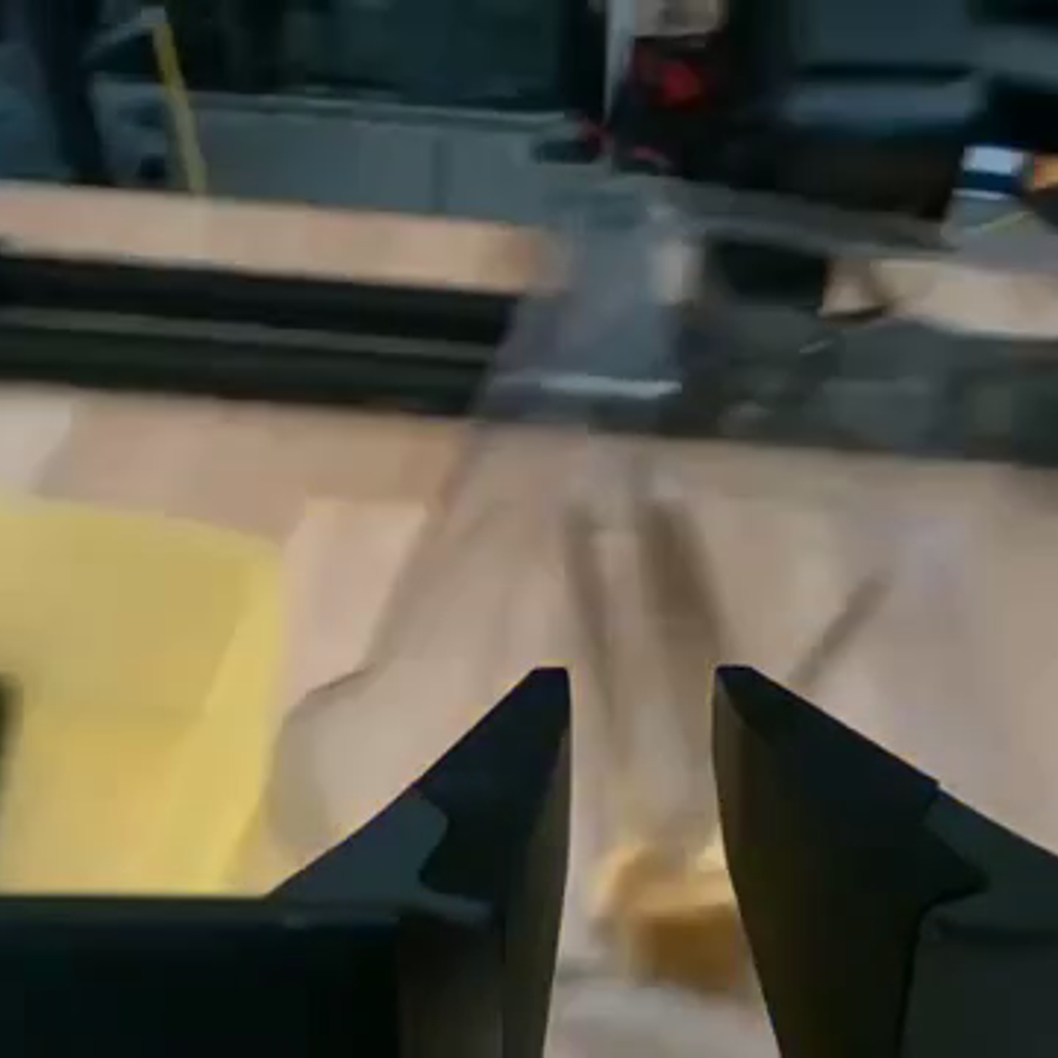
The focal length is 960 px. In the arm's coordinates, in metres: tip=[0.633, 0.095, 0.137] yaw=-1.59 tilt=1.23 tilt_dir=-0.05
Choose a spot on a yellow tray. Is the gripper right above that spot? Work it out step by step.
Yellow tray: at (113, 606)
Spot straight below the gripper: below the image
Error right in the image: about -0.115 m
Error up in the image: about 0.104 m
Image right, in the arm's axes = (cos(yaw), sin(yaw)) = (cos(-1.59), sin(-1.59)) = (-0.019, -1.000)
Image up, in the arm's axes = (-sin(yaw), cos(yaw)) = (1.000, -0.019)
Move = error right * image right + error up * image up = -0.115 * (-0.019, -1.000) + 0.104 * (1.000, -0.019) = (0.106, 0.113) m
Goal = tip + move = (0.633, 0.095) + (0.106, 0.113) = (0.739, 0.208) m
Distance to move = sqrt(0.106^2 + 0.113^2) = 0.155 m
Lined up (within 0.02 m)? 0.155 >= 0.02, so no
